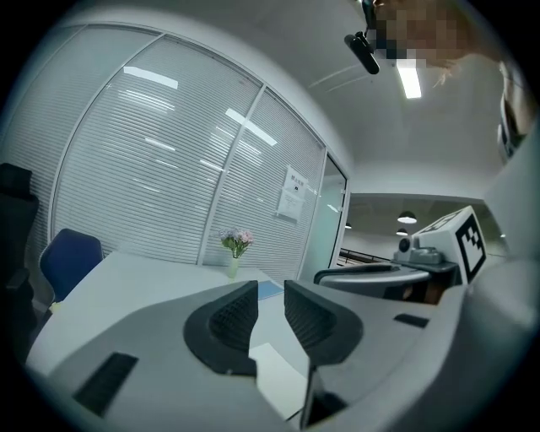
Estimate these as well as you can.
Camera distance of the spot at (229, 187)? I'd estimate 84.7 centimeters.
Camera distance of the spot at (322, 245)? I'd estimate 183.7 centimeters.
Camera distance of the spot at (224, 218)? I'd estimate 84.4 centimeters.
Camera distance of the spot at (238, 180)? I'd estimate 87.8 centimeters.
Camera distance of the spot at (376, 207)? I'd estimate 446.6 centimeters.
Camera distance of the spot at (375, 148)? I'd estimate 193.7 centimeters.
